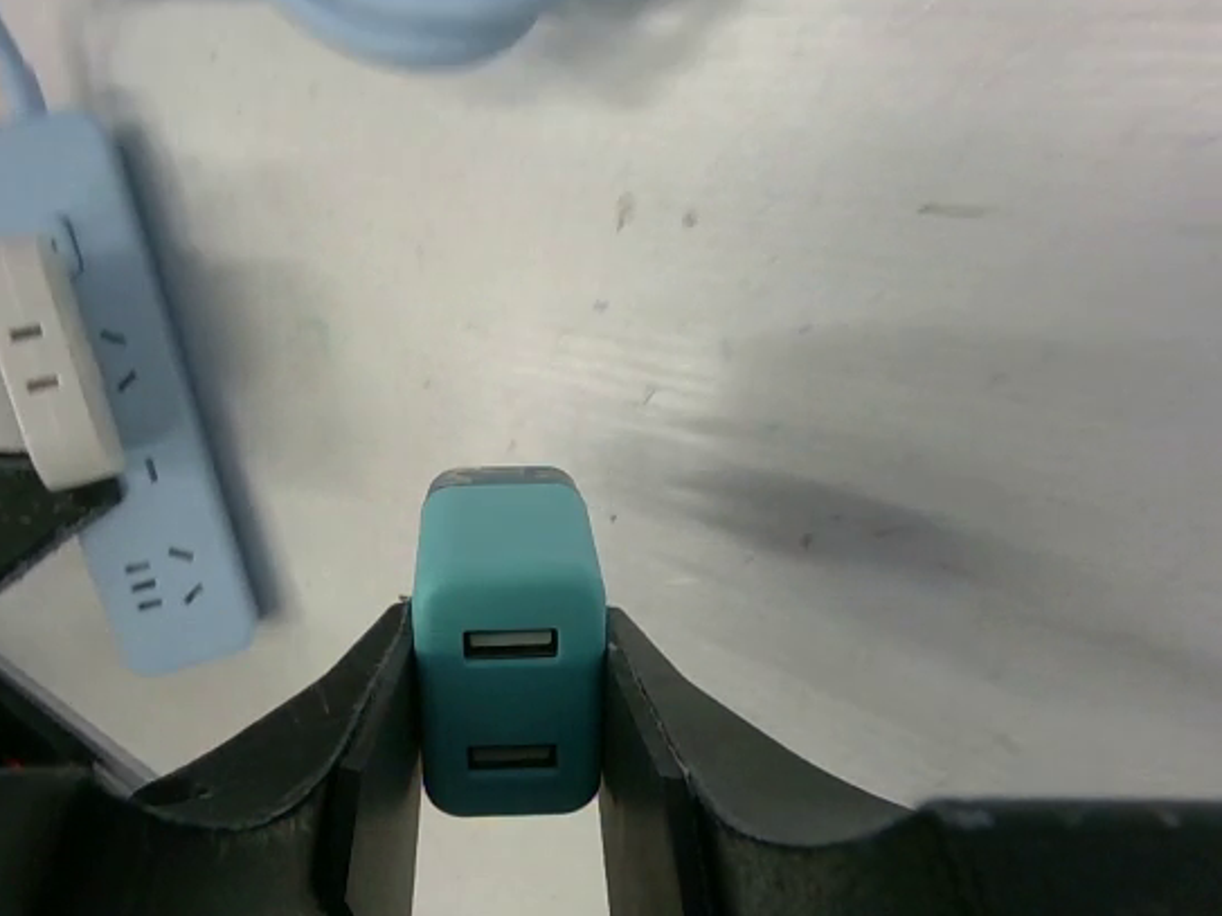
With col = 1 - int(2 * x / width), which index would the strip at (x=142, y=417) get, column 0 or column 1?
column 1
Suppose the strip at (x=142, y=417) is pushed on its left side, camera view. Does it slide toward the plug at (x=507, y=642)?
yes
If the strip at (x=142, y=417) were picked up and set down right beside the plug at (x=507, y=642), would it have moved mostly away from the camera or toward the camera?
toward the camera
